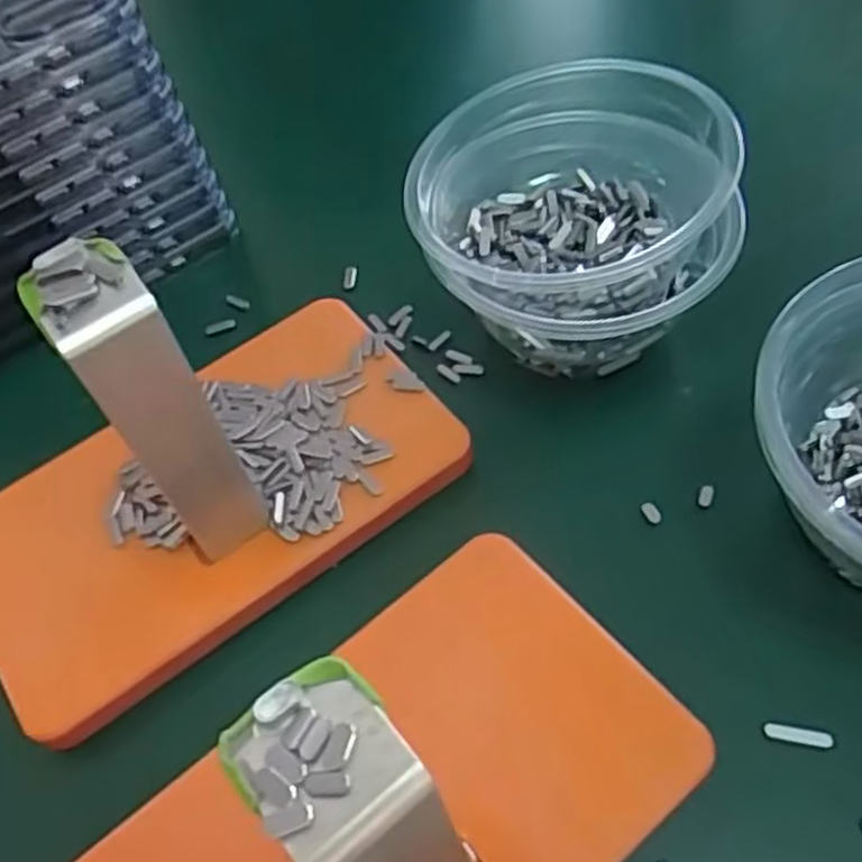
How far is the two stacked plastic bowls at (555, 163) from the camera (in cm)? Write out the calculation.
Endpoints: (404, 217), (745, 217)
True size ≈ 12.9 cm
Size in the image = 745 − 404 = 341 px
Focal length ≈ 890 px
Depth = focal length × true size ÷ size in the image = 890 × 12.9 ÷ 341 = 33.7 cm
